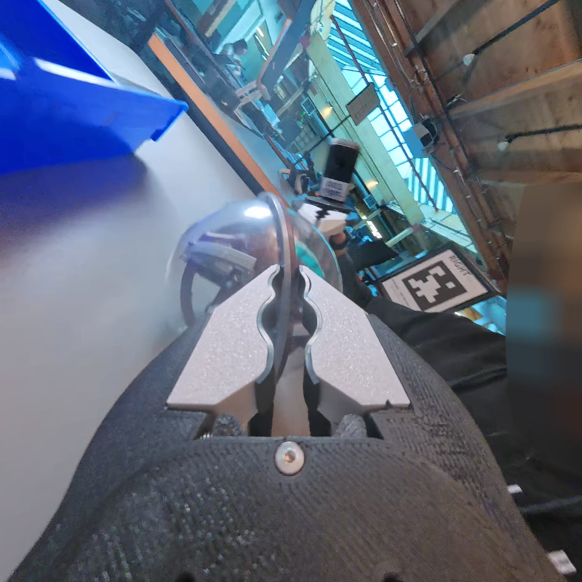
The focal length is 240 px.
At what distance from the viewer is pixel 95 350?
0.549 feet

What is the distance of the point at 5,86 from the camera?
0.122 m

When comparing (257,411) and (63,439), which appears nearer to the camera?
(257,411)

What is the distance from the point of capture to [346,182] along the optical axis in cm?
36.1

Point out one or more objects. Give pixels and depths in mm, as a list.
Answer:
- maze ball (226, 239): 160 mm
- grey table (78, 299): 177 mm
- blue bin (63, 126): 183 mm
- black-and-white marker board (431, 283): 867 mm

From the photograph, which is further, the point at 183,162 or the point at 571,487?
the point at 183,162

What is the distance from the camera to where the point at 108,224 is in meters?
0.237

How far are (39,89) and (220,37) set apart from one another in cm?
598.9

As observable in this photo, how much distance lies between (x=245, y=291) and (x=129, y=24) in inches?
177.85

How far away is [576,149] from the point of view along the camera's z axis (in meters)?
2.873

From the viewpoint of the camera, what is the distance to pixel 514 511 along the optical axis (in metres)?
0.047

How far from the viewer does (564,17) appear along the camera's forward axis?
222.0 centimetres

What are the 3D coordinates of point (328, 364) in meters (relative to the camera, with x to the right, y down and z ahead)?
(0.012, 0.023, 0.075)

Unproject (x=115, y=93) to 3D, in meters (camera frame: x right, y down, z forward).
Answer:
(-0.136, -0.154, 0.190)

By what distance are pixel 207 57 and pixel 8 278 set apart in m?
3.737

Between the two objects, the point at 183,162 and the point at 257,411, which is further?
the point at 183,162

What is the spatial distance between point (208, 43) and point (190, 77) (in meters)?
3.636

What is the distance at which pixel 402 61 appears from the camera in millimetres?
4140
